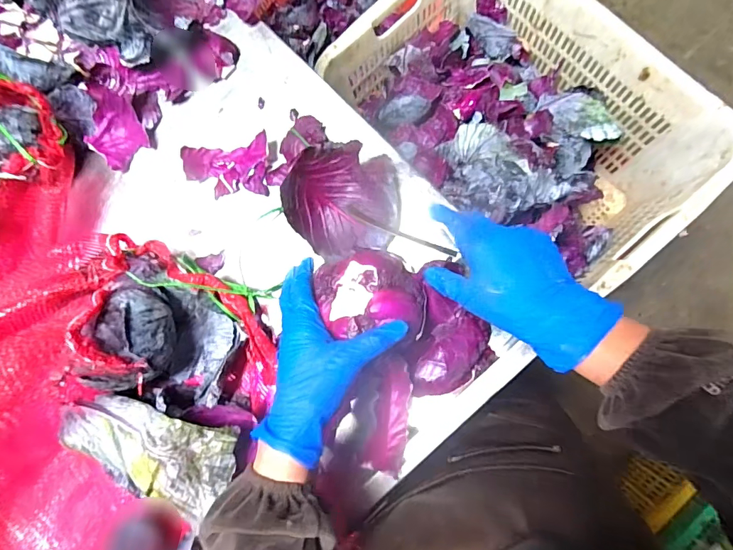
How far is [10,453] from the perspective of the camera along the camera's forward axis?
550mm

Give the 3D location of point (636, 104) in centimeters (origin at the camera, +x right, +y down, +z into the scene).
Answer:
(46.6, -29.4, 73.9)

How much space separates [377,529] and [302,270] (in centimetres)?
24.8

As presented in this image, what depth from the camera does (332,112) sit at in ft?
1.746

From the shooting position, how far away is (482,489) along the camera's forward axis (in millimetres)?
362

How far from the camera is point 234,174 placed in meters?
0.538

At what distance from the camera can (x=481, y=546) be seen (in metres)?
0.313

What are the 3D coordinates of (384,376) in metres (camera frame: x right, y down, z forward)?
(0.020, 0.116, 0.480)

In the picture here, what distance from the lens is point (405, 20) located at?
0.778 metres

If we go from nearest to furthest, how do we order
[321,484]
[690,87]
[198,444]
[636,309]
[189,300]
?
1. [198,444]
2. [321,484]
3. [189,300]
4. [690,87]
5. [636,309]

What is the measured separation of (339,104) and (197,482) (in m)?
0.460

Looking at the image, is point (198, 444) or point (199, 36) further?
point (199, 36)

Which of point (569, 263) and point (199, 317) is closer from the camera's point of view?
point (199, 317)

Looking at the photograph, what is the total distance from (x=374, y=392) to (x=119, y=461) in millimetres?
288

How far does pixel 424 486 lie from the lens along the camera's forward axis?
41.3 cm

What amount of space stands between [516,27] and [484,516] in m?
0.852

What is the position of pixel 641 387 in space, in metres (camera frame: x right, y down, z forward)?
(0.179, 0.073, 0.278)

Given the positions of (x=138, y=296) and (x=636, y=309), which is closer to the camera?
(x=138, y=296)

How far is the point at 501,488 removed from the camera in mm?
356

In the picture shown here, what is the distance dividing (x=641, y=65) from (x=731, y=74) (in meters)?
0.759

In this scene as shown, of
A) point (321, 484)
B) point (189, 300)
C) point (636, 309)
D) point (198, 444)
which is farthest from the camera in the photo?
point (636, 309)

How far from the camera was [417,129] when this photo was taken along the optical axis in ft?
2.516

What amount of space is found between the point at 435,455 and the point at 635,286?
984 millimetres
